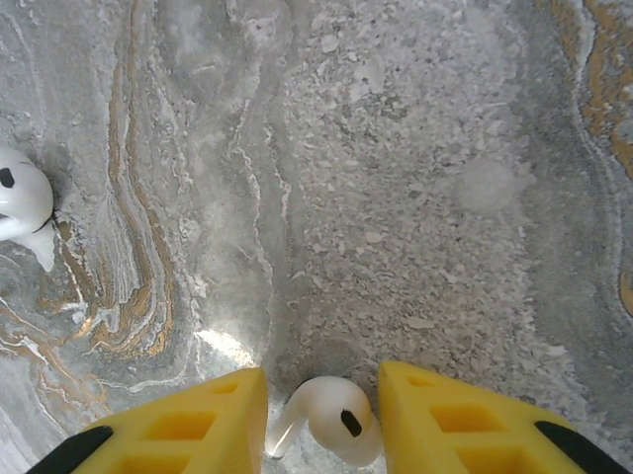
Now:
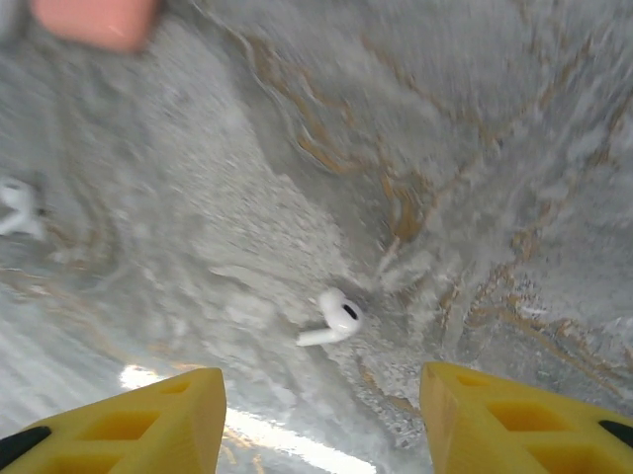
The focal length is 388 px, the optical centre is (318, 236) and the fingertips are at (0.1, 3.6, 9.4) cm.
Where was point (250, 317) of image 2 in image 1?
out of view
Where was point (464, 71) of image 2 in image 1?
out of view
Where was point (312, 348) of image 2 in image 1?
out of view
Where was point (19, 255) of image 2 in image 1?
[7, 279]
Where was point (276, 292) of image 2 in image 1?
out of view
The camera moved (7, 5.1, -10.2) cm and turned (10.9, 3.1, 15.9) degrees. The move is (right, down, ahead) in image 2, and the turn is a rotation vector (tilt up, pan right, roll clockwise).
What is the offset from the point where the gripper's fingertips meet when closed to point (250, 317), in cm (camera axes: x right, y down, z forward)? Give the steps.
In image 1: out of view, so can't triangulate
Depth: about 18.2 cm
Right of the camera = (x - centre x) * depth / focal length = (250 - 318) * 18.2 / 388 = -3.2 cm
Down from the camera = (y - centre y) * depth / focal length = (317 - 236) * 18.2 / 388 = 3.8 cm
From the fingertips = (right, down, depth) - fingertips = (-3.2, 3.8, 18.2) - (0.1, 3.6, 9.4) = (-3.3, 0.2, 8.8) cm
Between the fingers? no
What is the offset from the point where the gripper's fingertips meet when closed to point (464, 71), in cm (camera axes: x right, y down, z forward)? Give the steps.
In image 1: out of view, so can't triangulate
Depth: about 16.5 cm
Right of the camera = (x - centre x) * depth / focal length = (464 - 318) * 16.5 / 388 = 6.2 cm
Down from the camera = (y - centre y) * depth / focal length = (71 - 236) * 16.5 / 388 = -7.0 cm
From the fingertips = (right, down, depth) - fingertips = (6.2, -7.0, 16.5) - (0.1, 3.6, 9.4) = (6.1, -10.6, 7.1) cm
Between the fingers? no
